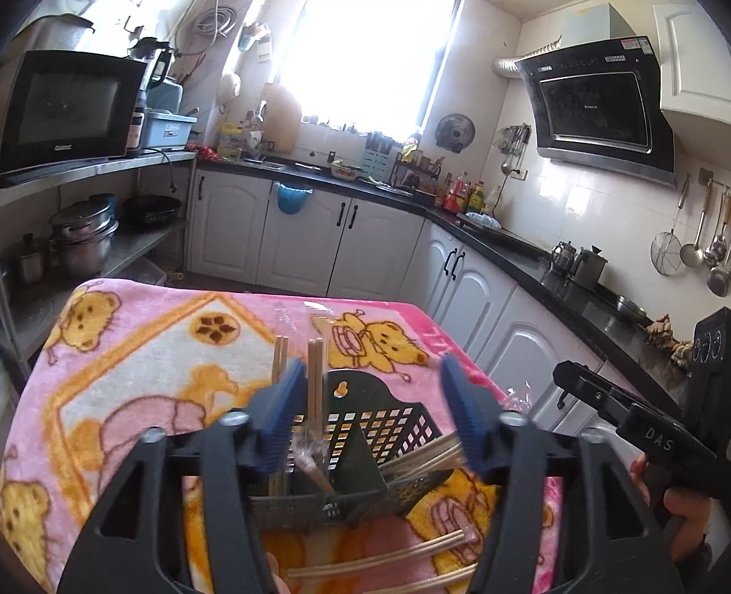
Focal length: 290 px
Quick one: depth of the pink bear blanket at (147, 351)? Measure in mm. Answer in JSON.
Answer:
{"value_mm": 340}
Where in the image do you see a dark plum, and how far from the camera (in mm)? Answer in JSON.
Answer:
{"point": null, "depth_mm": null}
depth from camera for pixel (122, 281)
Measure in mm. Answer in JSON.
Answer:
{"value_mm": 433}
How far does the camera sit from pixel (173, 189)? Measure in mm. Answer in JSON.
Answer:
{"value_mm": 938}
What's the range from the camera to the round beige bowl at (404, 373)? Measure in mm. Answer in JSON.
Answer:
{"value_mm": null}
